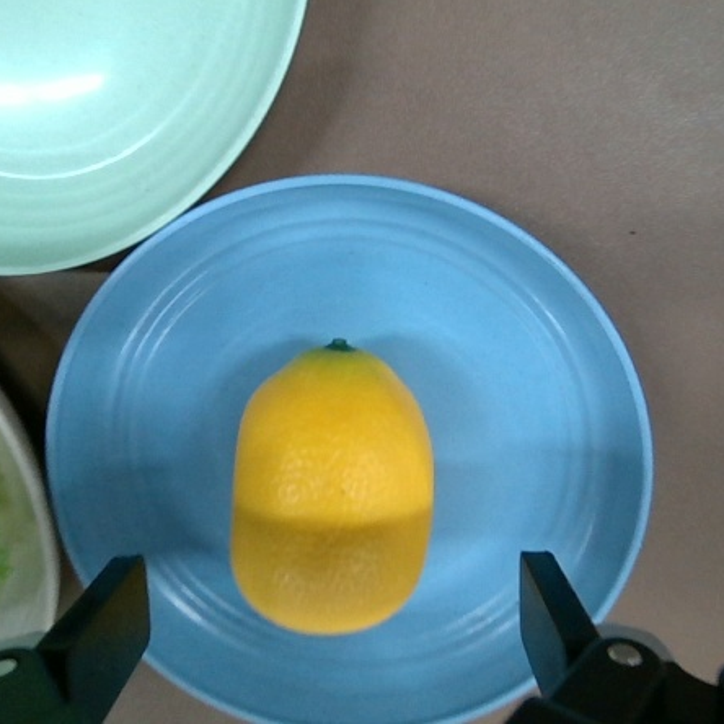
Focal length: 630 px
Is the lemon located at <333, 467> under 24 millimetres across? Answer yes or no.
No
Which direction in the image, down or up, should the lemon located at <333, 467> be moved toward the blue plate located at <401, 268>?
Up
